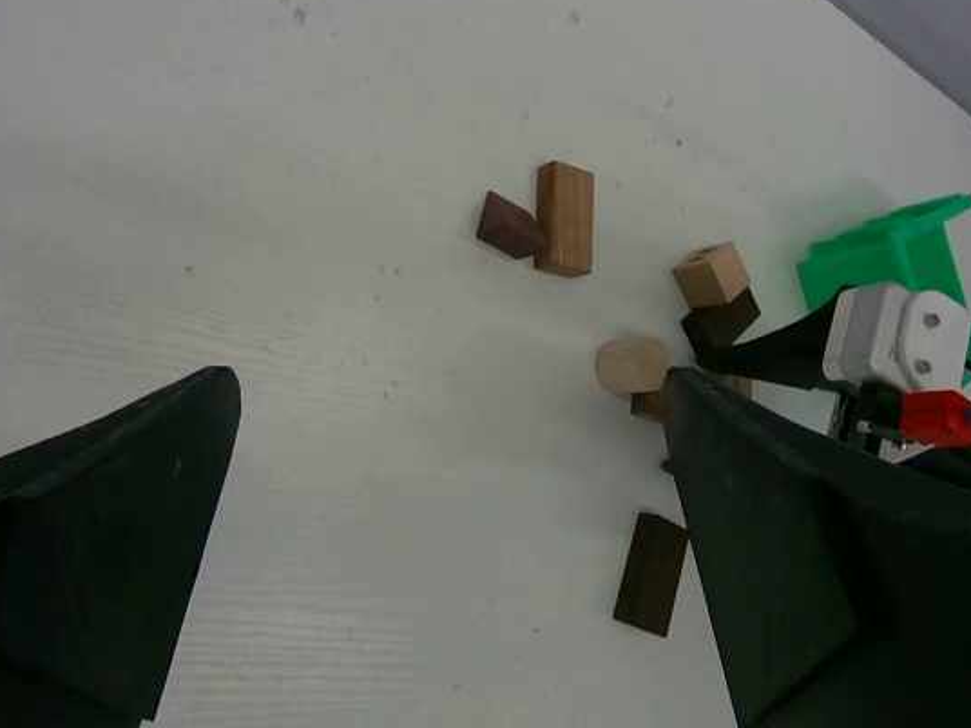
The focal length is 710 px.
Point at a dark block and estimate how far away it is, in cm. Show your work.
Pixel: (509, 229)
Edge pixels: (483, 213), (546, 248)
Apparent size = √((546 − 483)² + (248 − 213)²) = 72 px
Physical size ≈ 3.8 cm
Distance from the camera = focal length × physical size ÷ apparent size = 710 × 3.8 ÷ 72 = 37.5 cm
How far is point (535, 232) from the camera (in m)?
0.367
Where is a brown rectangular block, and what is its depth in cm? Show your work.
Pixel: (566, 192)
Edge pixels: (563, 274), (566, 163)
Apparent size = √((566 − 563)² + (274 − 163)²) = 111 px
Physical size ≈ 6.2 cm
Distance from the camera = focal length × physical size ÷ apparent size = 710 × 6.2 ÷ 111 = 39.7 cm
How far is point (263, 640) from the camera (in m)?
0.278
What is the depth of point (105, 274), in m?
0.265
